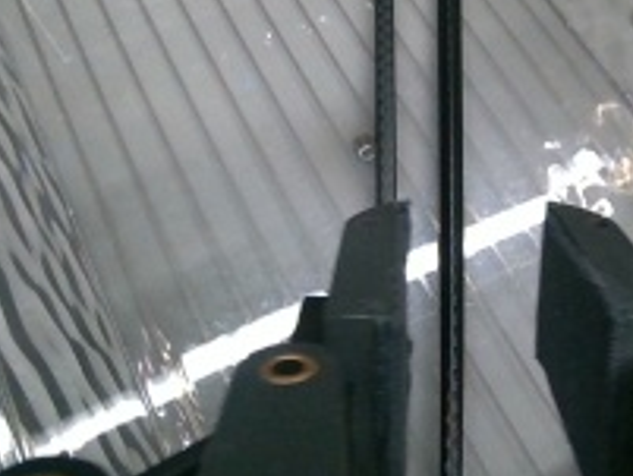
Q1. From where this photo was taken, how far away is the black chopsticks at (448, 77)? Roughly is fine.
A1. approx. 7 inches

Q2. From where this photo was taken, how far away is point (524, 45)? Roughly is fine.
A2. approx. 8 inches

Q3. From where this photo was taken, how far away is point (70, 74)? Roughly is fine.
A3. approx. 8 inches

